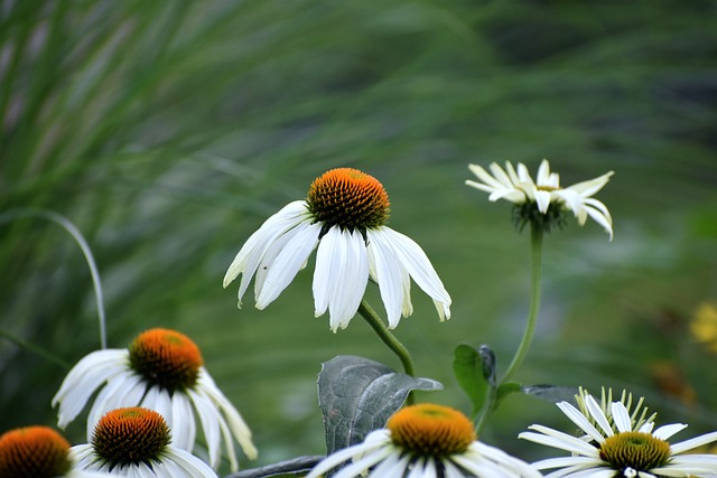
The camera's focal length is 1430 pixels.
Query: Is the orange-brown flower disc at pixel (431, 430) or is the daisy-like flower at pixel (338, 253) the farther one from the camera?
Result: the daisy-like flower
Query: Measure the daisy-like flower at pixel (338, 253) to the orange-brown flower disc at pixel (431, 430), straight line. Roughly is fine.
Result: 9 centimeters
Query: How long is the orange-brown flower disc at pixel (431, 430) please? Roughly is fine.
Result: 3 centimeters
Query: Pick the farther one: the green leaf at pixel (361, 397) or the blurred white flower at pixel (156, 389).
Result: the blurred white flower
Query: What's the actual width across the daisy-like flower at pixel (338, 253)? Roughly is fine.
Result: 7 centimeters
